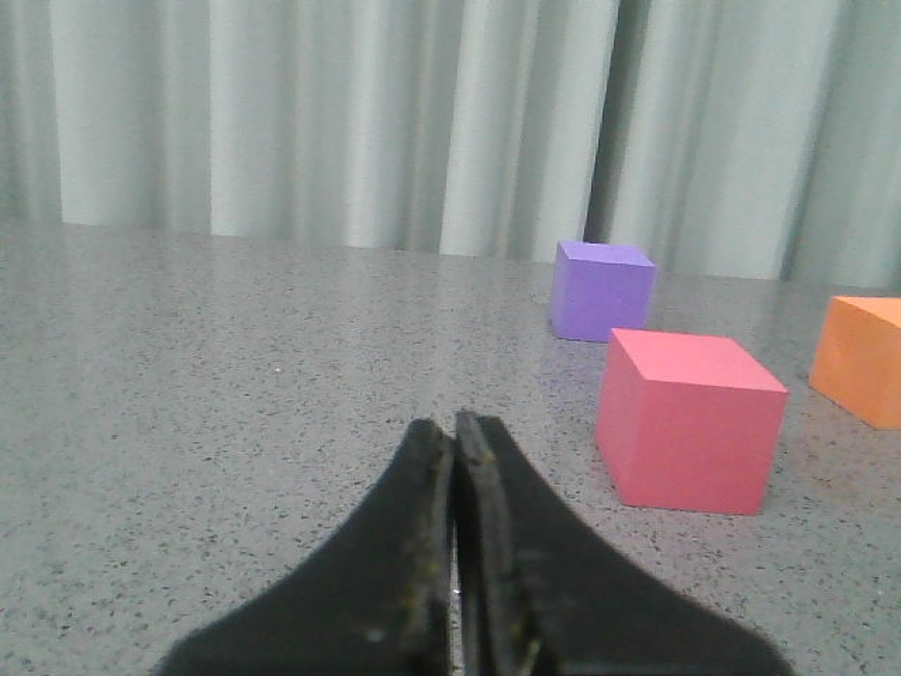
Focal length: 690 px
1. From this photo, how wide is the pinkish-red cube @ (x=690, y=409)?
About 3.2 in.
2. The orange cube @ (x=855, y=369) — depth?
Depth: 16.5 in.
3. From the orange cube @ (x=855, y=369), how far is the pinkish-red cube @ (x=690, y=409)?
The distance is about 7.7 in.
